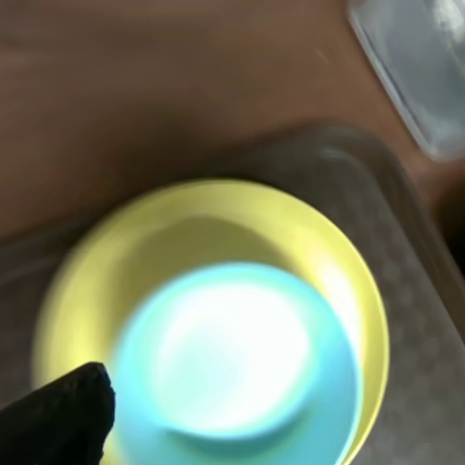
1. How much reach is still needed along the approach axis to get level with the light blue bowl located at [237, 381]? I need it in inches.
4.4 inches
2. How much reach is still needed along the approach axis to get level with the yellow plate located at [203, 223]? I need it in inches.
6.5 inches
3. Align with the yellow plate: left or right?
left
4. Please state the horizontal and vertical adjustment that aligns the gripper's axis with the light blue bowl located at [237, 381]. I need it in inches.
1.3 inches to the left and 4.3 inches down
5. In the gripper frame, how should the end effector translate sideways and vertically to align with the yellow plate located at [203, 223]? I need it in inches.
2.2 inches to the left and 1.3 inches down
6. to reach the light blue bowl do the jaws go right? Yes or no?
no
